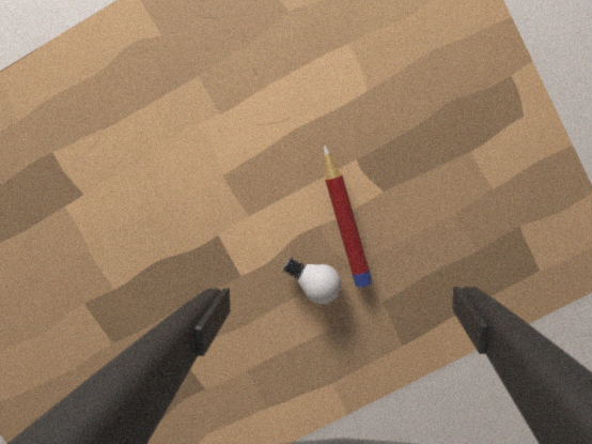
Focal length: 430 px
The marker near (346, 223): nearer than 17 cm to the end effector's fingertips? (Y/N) Y
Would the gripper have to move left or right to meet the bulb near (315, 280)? Left
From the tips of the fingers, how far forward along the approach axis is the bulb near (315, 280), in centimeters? 10.9 cm
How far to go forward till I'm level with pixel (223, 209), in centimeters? 13.2 cm
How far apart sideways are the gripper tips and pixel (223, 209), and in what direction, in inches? 3.0 in to the left
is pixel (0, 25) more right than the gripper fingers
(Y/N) N
